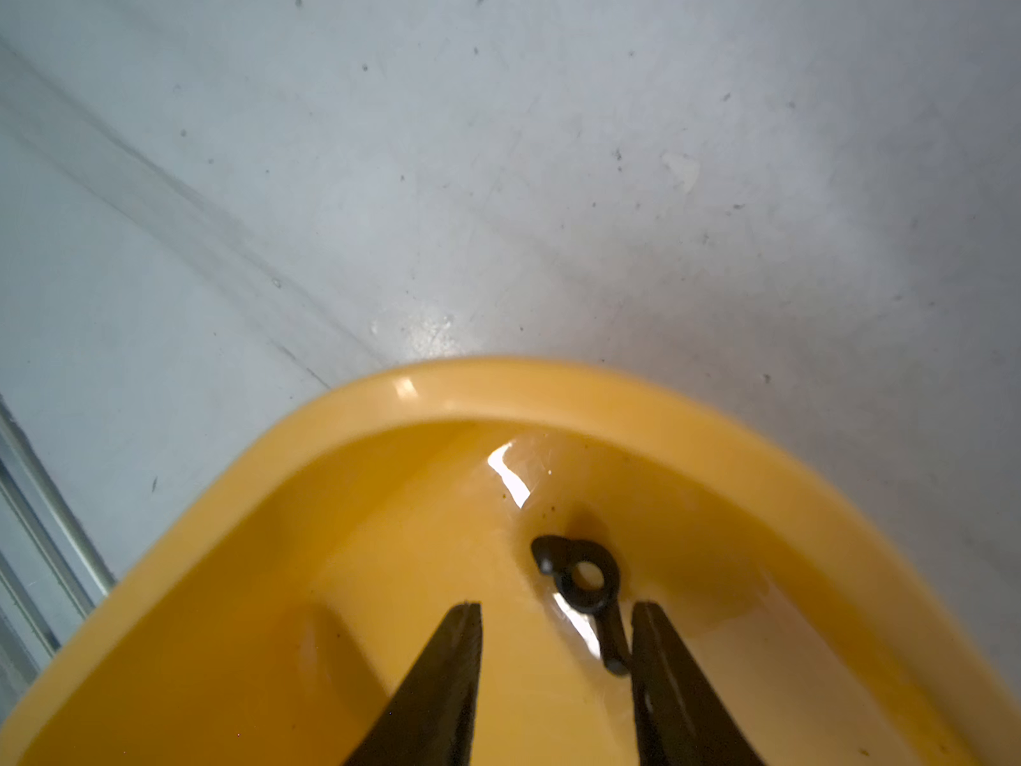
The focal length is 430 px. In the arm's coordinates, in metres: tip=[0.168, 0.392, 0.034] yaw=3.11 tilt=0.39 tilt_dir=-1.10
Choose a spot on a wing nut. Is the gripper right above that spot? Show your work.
Wing nut: at (582, 585)
Where the gripper would land: (571, 595)
Gap right in the image ≈ 0.002 m
Gap up in the image ≈ 0.001 m
Image right, in the arm's axes = (cos(yaw), sin(yaw)) = (cos(3.11), sin(3.11)) = (-1.000, 0.032)
Image up, in the arm's axes = (-sin(yaw), cos(yaw)) = (-0.032, -1.000)
Move = gap right · image right + gap up · image up = 0.002 · (-1.000, 0.032) + 0.001 · (-0.032, -1.000) = (-0.002, -0.001) m
New position = tip + move = (0.168, 0.392) + (-0.002, -0.001) = (0.166, 0.391) m
Length of the move = √((-0.002)² + (-0.001)²) = 0.002 m
Lined up (within 0.02 m)? 0.002 < 0.02, so yes
